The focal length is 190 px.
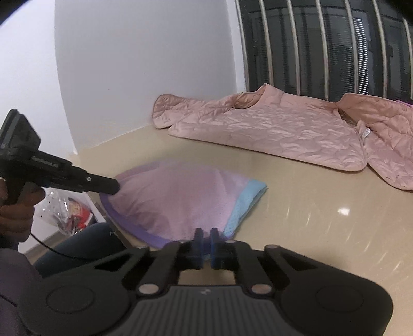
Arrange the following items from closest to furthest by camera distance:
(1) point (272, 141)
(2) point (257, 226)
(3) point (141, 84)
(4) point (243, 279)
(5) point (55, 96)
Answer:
(4) point (243, 279)
(2) point (257, 226)
(1) point (272, 141)
(5) point (55, 96)
(3) point (141, 84)

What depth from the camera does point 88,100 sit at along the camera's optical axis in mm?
498

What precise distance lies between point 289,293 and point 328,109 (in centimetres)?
79.1

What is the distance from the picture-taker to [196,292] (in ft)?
0.18

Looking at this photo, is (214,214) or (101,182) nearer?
(214,214)

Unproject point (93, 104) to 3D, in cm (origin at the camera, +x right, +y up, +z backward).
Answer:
(-37.3, 27.8, -51.4)

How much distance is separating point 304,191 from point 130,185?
22.1 cm

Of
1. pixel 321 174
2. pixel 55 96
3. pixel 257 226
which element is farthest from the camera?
pixel 55 96

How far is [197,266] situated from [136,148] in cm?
42.7

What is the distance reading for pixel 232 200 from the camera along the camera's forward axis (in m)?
0.19

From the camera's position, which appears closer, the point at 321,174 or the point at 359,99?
the point at 321,174

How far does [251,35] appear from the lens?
29.18 inches

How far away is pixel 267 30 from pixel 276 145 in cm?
68.3

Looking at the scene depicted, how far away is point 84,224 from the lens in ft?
3.49

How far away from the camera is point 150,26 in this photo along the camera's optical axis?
52.6 centimetres

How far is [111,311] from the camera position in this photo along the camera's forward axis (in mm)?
40

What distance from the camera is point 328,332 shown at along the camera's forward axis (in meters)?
0.03

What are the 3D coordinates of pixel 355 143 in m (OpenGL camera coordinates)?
(0.331, 0.098, -0.322)

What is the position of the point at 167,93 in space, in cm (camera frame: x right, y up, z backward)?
(-15.2, 38.0, -69.7)

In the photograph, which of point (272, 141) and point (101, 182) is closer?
point (101, 182)

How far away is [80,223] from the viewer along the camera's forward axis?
3.443ft

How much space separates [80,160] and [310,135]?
617 millimetres

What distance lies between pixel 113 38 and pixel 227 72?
633 millimetres
